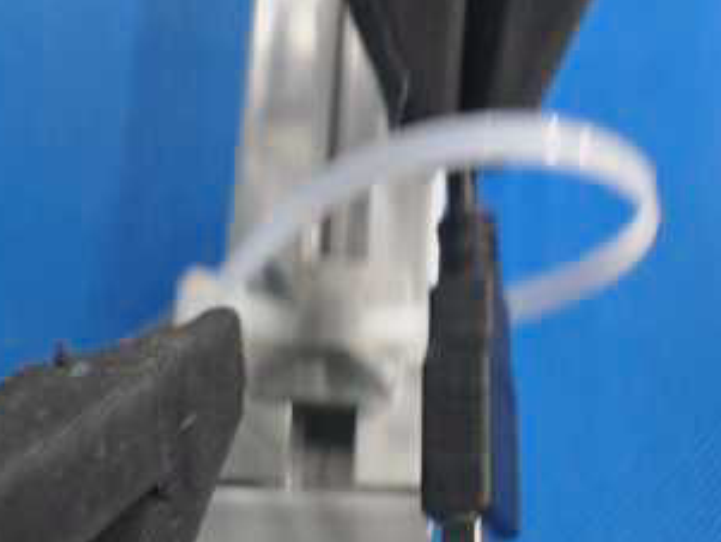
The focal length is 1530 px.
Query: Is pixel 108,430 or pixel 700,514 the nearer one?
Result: Looks like pixel 108,430.
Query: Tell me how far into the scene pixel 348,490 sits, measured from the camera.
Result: That's 192 mm.
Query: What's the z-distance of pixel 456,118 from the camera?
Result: Roughly 164 mm from the viewpoint.
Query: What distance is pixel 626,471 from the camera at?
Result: Close to 221 mm.
